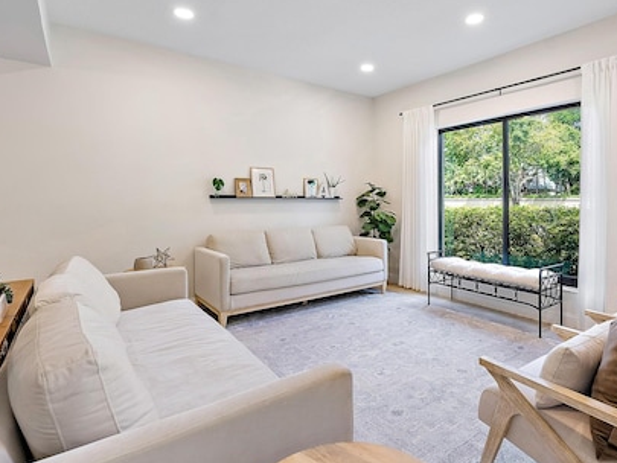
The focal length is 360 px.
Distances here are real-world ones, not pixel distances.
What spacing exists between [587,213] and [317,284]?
2708 millimetres

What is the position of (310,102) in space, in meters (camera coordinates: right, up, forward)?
(0.05, 1.76, 4.66)

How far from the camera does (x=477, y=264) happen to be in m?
3.63

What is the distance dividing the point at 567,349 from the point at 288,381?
970 mm

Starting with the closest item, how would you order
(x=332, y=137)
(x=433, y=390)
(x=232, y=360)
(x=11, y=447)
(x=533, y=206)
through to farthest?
1. (x=11, y=447)
2. (x=232, y=360)
3. (x=433, y=390)
4. (x=533, y=206)
5. (x=332, y=137)

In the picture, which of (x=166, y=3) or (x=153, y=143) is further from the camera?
(x=153, y=143)

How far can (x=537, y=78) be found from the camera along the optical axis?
315 cm

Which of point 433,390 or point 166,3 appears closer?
point 433,390

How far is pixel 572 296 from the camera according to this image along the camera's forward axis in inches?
123

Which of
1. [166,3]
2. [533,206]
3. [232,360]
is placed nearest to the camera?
[232,360]

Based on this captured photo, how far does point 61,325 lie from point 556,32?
412cm

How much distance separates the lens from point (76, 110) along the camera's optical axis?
135 inches

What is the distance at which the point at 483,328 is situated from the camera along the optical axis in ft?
10.6

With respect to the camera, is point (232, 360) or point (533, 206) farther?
point (533, 206)

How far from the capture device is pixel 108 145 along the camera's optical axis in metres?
3.59

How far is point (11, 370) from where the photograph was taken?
110 cm

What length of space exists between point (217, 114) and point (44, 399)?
355cm

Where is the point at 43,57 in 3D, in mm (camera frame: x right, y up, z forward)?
(-2169, 1472, 3081)

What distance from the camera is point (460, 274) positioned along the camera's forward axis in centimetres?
362

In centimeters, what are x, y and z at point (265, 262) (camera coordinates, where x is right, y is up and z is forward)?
(-45, -32, 418)

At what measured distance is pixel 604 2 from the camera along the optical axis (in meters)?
2.39

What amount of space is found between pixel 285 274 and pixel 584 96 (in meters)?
3.28

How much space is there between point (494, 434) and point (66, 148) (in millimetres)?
3856
